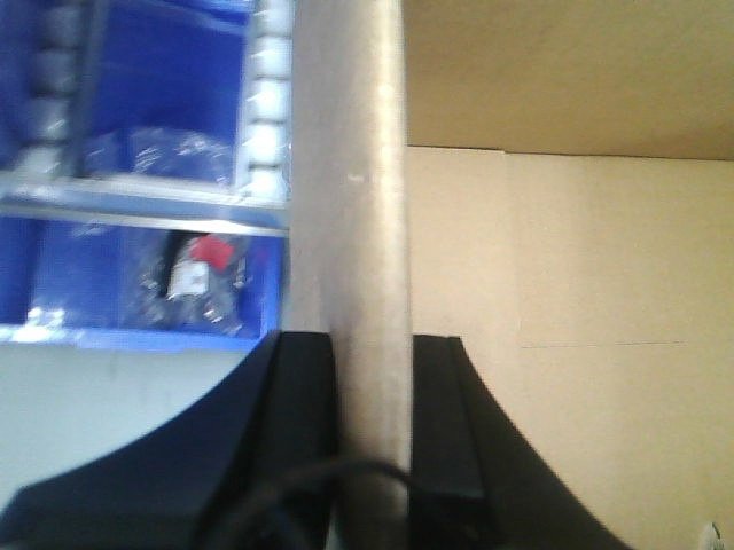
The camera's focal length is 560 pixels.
Depth estimate for point (616,242), please. No need to be exact. Answer: 36 centimeters
Taking depth into account, what's the distance between point (642,64) and point (379,272)? No need to be exact. Answer: 24 centimeters
Give me the depth of the box near (572,285). No need to be exact. Answer: 35 centimeters
How far back from the lens is point (600,314)? No need to be exact. Answer: 35 centimeters
